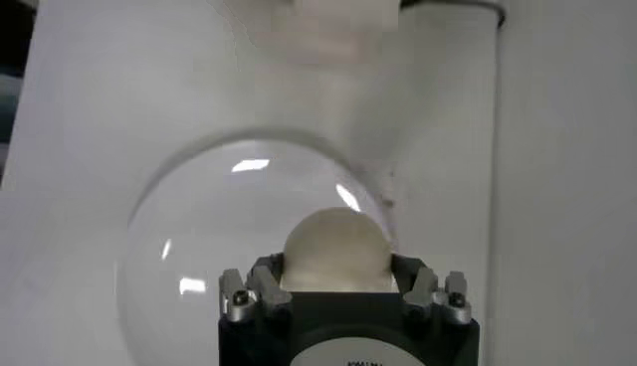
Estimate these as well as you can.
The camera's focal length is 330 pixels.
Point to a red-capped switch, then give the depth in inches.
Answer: This image doesn't seem to have a red-capped switch in it.
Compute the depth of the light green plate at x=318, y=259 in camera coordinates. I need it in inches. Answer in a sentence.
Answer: This photo doesn't show any light green plate.
